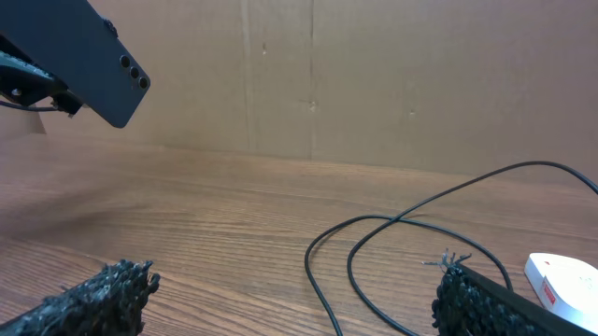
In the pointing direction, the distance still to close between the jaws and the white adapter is 16cm.
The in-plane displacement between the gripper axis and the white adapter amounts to 27cm to the right and 16cm down.
